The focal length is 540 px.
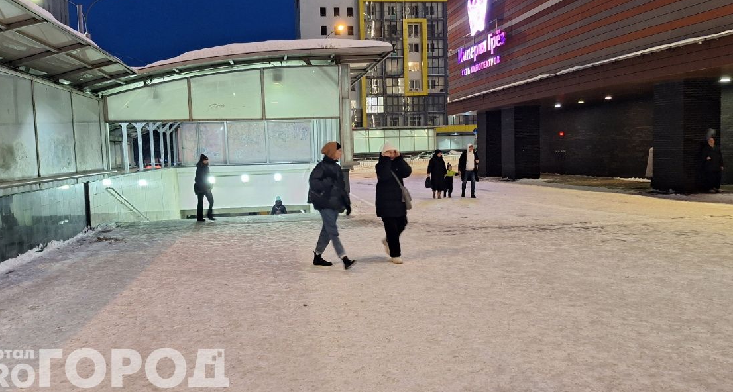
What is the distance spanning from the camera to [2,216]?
777cm

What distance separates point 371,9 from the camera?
78.8 metres

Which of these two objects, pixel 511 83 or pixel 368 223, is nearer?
pixel 368 223

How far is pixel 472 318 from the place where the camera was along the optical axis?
16.7 ft

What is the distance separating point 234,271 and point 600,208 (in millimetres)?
10263

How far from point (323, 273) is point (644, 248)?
5.02 m

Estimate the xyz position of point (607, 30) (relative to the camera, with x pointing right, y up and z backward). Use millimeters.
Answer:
(8107, 5588, -18367)

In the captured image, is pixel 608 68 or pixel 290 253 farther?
pixel 608 68

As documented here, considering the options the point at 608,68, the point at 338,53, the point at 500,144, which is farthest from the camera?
the point at 500,144

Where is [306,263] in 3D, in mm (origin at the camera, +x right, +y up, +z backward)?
(-882, -987, -7900)

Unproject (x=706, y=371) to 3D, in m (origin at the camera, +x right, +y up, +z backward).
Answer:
(2.37, -1.23, -3.80)

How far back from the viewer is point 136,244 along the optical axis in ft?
33.0

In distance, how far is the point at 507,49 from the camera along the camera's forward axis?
82.4 feet

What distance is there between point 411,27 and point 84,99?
71.4 metres

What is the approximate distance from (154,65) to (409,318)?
1057 cm

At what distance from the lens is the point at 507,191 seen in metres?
20.4

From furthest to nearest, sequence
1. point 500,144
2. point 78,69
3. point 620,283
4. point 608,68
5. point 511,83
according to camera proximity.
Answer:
point 500,144 > point 511,83 > point 608,68 > point 78,69 > point 620,283

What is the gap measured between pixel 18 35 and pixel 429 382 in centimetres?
790

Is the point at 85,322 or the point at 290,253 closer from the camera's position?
the point at 85,322

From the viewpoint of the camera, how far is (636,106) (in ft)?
76.4

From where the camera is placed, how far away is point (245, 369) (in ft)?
13.1

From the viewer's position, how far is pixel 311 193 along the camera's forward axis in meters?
7.44

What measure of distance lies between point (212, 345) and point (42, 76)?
28.8 feet
